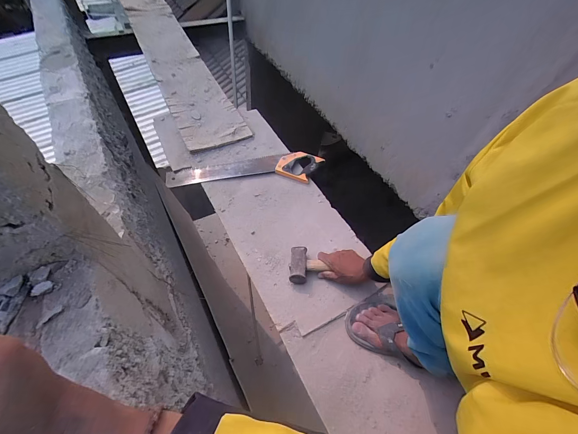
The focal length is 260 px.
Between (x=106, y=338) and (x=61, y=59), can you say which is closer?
(x=106, y=338)

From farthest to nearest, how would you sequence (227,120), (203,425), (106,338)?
(227,120)
(106,338)
(203,425)

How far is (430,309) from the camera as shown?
32.6 centimetres

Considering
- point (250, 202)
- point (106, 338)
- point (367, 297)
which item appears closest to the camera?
point (106, 338)

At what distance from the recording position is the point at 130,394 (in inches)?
10.06

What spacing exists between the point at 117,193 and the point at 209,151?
362mm

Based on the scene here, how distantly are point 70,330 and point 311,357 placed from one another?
0.480m

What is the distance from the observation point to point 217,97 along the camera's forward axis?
3.545ft

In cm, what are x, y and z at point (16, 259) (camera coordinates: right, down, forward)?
(-28.3, 4.3, 27.0)

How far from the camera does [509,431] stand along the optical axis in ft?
0.578

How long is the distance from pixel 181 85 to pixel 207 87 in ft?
0.367

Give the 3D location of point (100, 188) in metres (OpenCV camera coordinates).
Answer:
(-0.435, -0.066, 0.600)

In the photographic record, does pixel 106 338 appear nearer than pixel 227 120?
Yes

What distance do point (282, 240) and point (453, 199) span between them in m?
0.466

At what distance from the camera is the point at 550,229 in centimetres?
19.9

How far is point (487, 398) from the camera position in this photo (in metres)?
0.209

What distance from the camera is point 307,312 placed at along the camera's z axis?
2.125 feet

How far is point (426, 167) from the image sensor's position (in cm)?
94.4

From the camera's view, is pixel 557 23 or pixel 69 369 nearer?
pixel 69 369

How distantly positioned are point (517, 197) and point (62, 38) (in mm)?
1360

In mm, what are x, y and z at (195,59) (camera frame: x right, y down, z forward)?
(-450, -763, 1255)

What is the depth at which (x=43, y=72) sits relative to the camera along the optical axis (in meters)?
0.817

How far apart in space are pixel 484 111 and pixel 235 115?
0.816 metres
